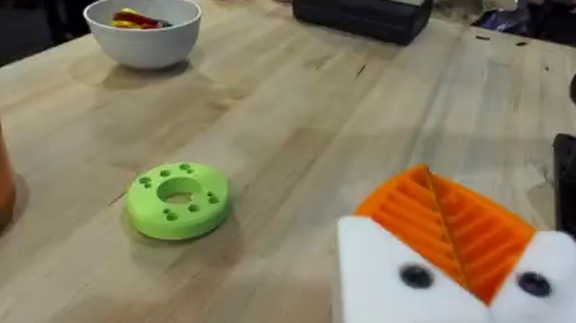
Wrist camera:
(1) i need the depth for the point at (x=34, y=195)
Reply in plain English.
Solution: The camera sees the point at (x=34, y=195) at a depth of 16.7 in.
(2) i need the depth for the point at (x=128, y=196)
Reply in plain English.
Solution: The camera sees the point at (x=128, y=196) at a depth of 15.7 in.
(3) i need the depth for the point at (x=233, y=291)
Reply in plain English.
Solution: The camera sees the point at (x=233, y=291) at a depth of 13.6 in.
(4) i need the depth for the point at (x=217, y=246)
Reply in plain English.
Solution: The camera sees the point at (x=217, y=246) at a depth of 15.0 in.
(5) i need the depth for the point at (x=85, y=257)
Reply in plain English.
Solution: The camera sees the point at (x=85, y=257) at a depth of 14.5 in.
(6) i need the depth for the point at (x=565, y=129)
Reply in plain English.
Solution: The camera sees the point at (x=565, y=129) at a depth of 22.5 in.
